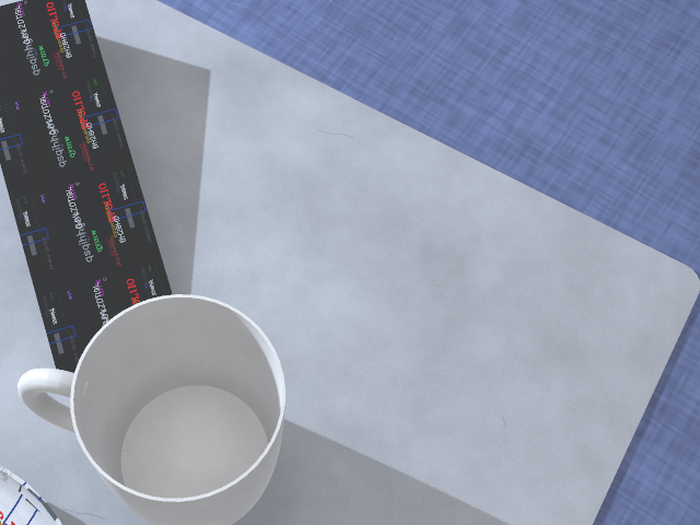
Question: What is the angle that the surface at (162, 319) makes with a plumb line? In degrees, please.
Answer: 0 deg.

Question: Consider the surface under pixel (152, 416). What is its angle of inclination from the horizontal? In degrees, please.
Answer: 0 deg.

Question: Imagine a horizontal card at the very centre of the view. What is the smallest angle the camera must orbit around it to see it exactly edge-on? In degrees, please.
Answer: 66 deg.

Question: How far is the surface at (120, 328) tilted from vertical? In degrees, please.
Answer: 0 deg.

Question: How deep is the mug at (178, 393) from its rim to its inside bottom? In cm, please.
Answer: 10 cm.

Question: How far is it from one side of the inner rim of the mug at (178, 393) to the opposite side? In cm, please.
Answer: 8 cm.

